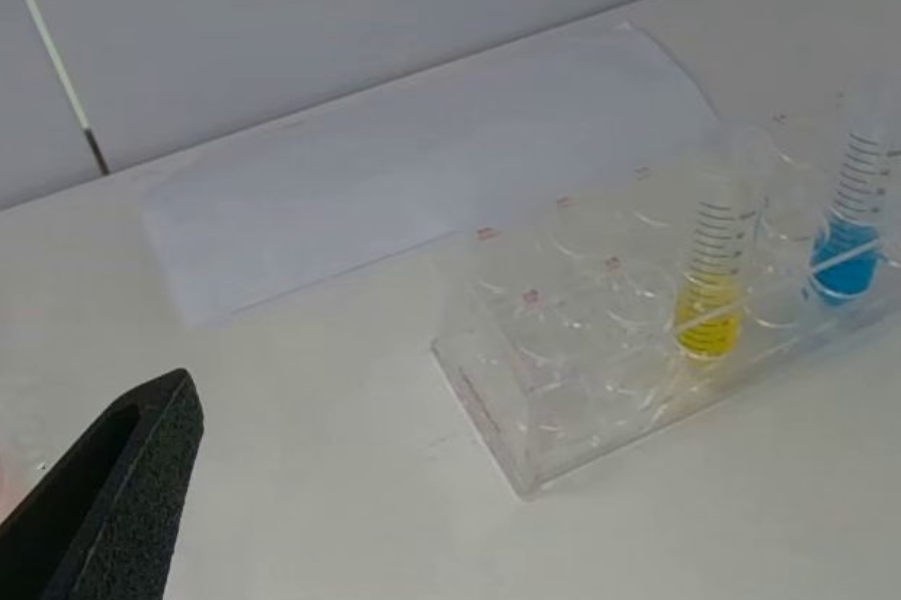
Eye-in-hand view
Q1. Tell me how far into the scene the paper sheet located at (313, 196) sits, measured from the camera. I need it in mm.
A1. Around 472 millimeters.

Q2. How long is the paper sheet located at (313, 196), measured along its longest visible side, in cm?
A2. around 30.3 centimeters

